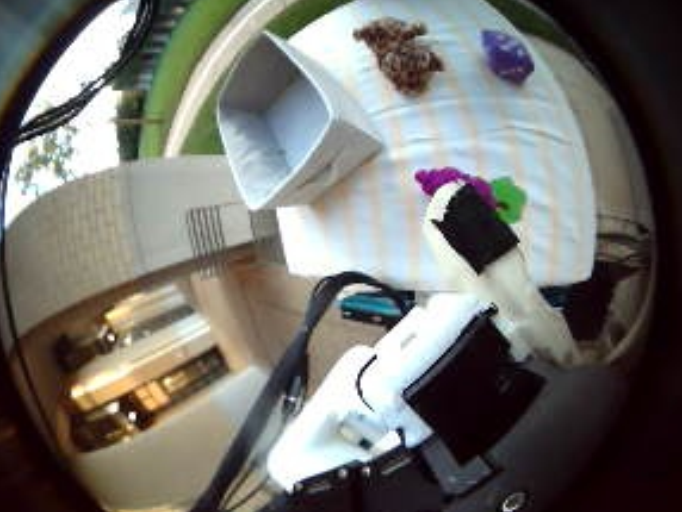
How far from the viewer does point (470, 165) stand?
232 millimetres

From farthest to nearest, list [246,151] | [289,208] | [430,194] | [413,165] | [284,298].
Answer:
[284,298] > [289,208] > [246,151] > [413,165] > [430,194]

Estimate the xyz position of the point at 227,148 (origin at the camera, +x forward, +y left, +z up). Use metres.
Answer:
(0.304, 0.235, 0.231)

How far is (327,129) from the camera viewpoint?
0.181 m

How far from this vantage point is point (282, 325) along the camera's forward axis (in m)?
2.183

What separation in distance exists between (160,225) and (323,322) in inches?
63.08

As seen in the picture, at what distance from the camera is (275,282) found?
1.991 m

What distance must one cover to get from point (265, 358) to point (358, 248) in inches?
137.71

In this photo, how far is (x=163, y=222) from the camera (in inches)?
33.80

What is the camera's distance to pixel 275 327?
2.314 m

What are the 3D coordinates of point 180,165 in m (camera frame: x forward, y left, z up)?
(0.926, 1.163, 0.681)

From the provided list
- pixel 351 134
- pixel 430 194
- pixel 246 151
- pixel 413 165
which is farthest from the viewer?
pixel 246 151

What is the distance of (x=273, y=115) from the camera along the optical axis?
394 mm

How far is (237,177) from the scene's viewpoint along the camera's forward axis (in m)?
0.304

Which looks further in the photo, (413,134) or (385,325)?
(385,325)

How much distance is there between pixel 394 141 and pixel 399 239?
0.177 meters

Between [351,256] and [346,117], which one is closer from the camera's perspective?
[346,117]

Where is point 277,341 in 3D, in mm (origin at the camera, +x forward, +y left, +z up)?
(2414, 911, -1274)

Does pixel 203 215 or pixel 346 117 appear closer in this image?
pixel 346 117

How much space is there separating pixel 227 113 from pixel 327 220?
1.236ft

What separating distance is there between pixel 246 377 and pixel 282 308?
278.1cm

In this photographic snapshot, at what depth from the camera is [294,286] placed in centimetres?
181.3

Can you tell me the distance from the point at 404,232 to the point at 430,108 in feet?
0.739
